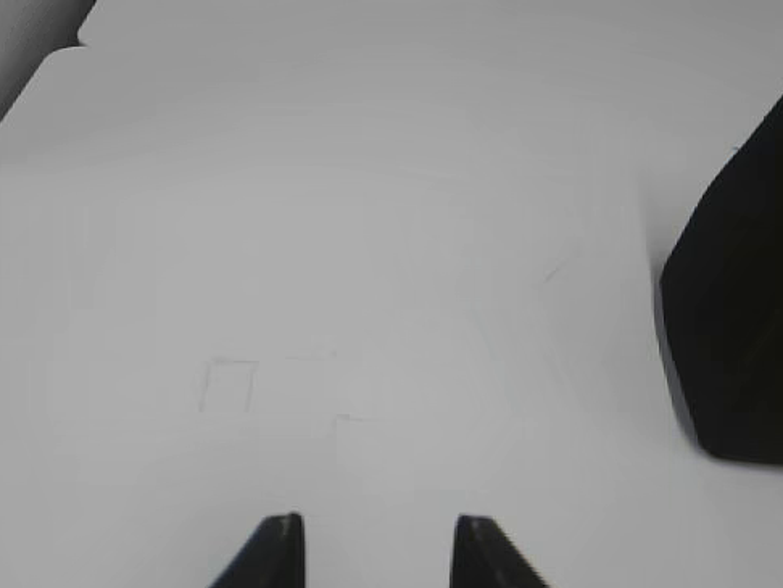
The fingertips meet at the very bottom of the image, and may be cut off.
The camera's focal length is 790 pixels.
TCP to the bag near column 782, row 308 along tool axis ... 23.7 centimeters
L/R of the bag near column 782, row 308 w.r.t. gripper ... right
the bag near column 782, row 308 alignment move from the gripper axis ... 17.9 centimeters right, 2.7 centimeters down
